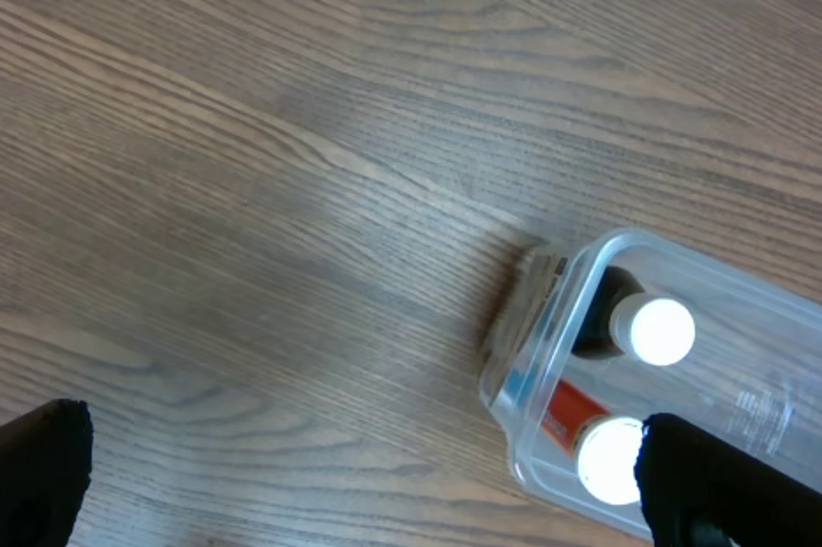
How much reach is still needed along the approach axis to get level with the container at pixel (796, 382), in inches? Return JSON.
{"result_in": 8.9}
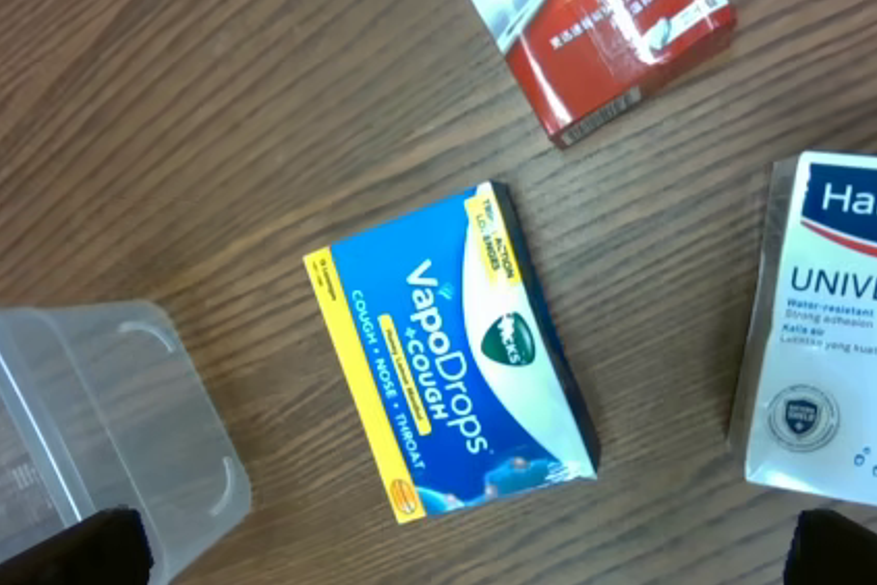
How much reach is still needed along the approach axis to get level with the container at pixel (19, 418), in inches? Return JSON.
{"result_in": 4.2}
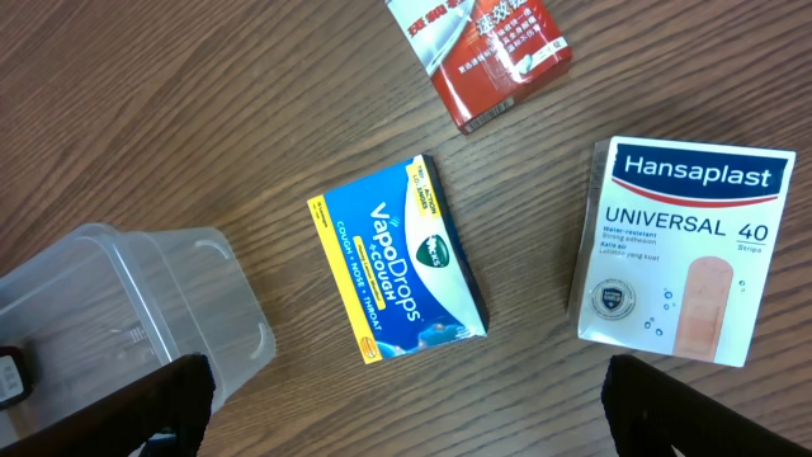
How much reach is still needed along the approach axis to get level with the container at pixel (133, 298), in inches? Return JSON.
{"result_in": 4.2}
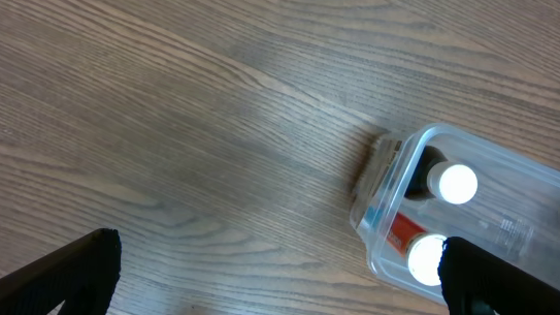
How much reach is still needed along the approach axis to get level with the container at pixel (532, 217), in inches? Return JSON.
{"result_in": 8.9}
